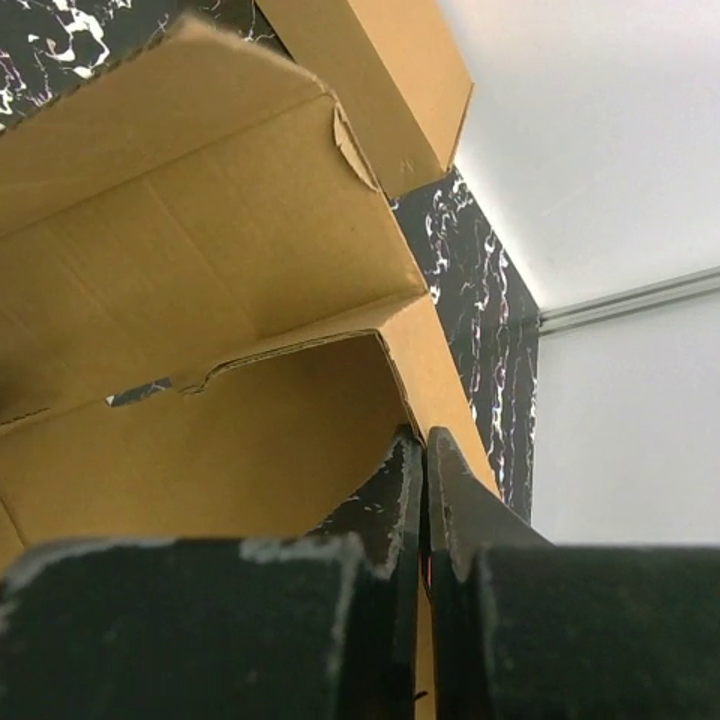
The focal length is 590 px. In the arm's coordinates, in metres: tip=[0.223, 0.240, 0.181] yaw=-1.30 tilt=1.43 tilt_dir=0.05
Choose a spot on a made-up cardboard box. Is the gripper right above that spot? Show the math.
Made-up cardboard box: pixel (186, 224)
Where the gripper would land: (131, 506)
Offset right in the picture ≈ -0.046 m, ignoring height (the point only appears right of the landing spot because of the viewpoint)
Offset up in the picture ≈ 0.062 m
Picture right, in the arm's axes = (cos(yaw), sin(yaw)) = (cos(-1.30), sin(-1.30)) = (0.267, -0.964)
Picture up, in the arm's axes = (-sin(yaw), cos(yaw)) = (0.964, 0.267)
Move = offset right * picture right + offset up * picture up = -0.046 * (0.267, -0.964) + 0.062 * (0.964, 0.267) = (0.047, 0.061) m
Goal = tip + move = (0.223, 0.240) + (0.047, 0.061) = (0.270, 0.301) m
Length of the move = sqrt(0.047^2 + 0.061^2) = 0.077 m
Lined up (within 0.02 m)? 0.077 >= 0.02, so no
